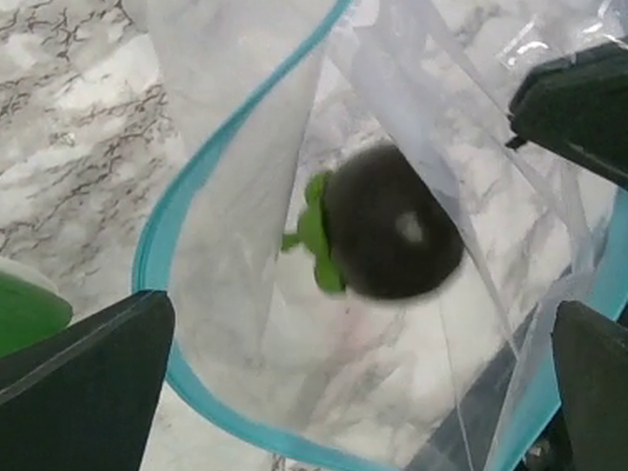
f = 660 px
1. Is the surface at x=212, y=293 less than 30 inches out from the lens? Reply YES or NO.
YES
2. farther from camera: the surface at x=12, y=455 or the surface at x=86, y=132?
The surface at x=86, y=132
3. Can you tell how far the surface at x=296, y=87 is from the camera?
About 15.9 inches
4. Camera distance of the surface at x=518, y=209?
About 19.5 inches
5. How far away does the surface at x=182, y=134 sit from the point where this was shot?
About 14.3 inches
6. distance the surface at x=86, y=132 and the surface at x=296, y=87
About 5.0 inches
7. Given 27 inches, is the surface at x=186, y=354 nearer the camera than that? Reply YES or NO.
YES
